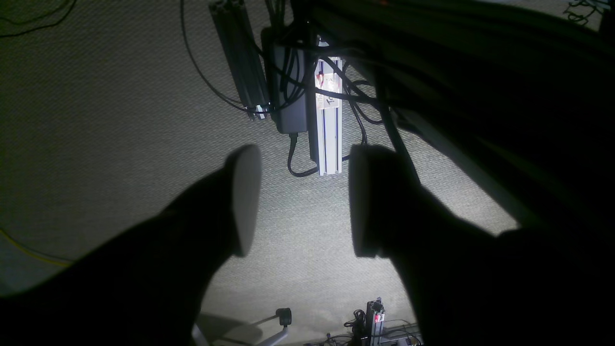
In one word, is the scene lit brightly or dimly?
Dimly
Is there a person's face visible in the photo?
No, there is not.
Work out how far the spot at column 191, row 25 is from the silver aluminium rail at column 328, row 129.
35.5 centimetres
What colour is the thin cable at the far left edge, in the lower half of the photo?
Yellow
